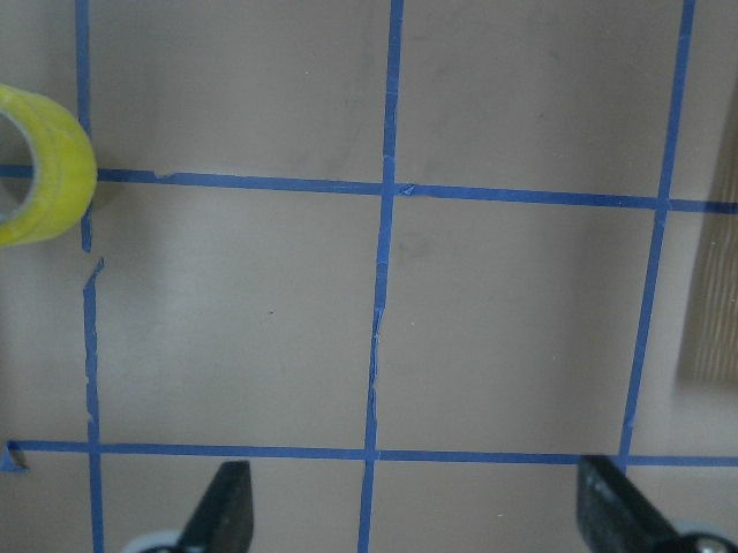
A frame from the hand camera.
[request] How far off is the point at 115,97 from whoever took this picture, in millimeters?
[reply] 420 millimeters
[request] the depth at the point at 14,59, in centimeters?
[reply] 41 centimeters
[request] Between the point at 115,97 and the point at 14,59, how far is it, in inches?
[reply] 3 inches
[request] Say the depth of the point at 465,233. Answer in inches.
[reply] 18 inches
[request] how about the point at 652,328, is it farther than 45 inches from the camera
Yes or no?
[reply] no
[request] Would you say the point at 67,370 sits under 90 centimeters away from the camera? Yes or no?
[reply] yes
